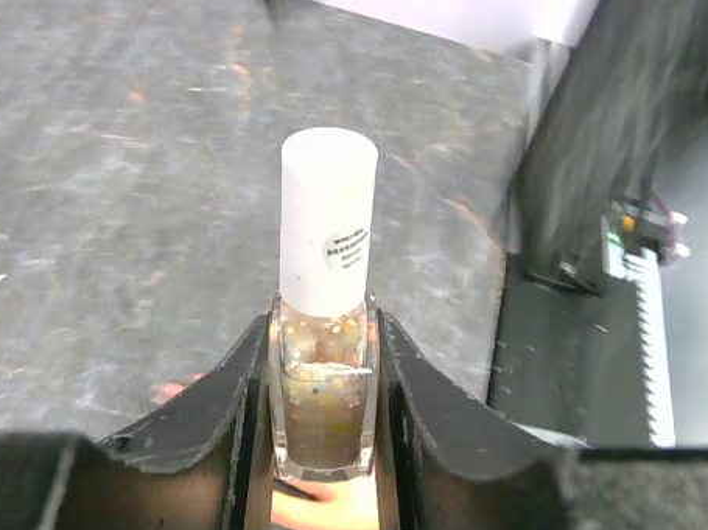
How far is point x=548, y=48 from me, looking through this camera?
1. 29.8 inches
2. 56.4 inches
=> 1.
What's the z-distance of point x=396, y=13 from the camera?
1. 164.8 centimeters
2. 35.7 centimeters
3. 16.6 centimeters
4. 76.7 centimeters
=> 4.
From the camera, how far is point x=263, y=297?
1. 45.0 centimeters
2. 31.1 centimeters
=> 1.
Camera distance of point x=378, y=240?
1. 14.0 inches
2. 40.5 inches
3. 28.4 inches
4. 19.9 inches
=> 4.
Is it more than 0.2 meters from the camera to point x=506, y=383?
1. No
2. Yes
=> 2.
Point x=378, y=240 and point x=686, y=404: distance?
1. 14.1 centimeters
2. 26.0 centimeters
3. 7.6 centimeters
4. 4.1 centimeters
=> 2.
